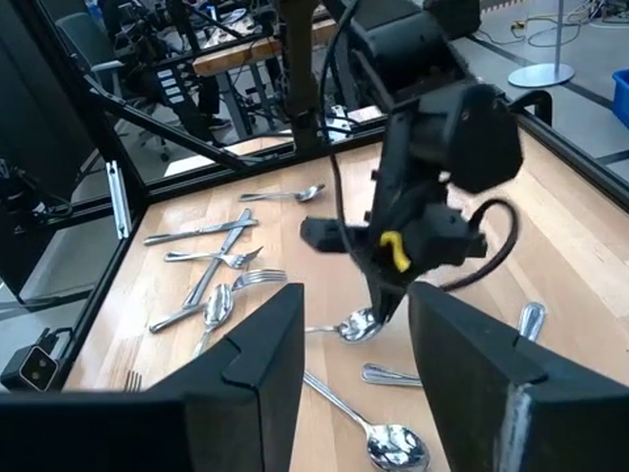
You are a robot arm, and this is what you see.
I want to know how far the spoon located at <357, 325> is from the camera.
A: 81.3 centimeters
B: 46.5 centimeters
B
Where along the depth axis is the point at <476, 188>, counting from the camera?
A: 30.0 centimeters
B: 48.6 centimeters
A
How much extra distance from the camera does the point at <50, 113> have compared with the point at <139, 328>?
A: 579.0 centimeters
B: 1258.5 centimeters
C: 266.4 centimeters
C
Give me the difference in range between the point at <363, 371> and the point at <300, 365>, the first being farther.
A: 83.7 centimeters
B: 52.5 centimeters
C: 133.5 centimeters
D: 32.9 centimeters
D
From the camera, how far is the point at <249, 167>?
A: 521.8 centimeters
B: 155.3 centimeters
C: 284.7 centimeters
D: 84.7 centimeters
D
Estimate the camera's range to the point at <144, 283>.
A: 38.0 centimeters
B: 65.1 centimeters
B
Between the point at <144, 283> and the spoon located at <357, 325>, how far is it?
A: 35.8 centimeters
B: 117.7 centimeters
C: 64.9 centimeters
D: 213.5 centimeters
A
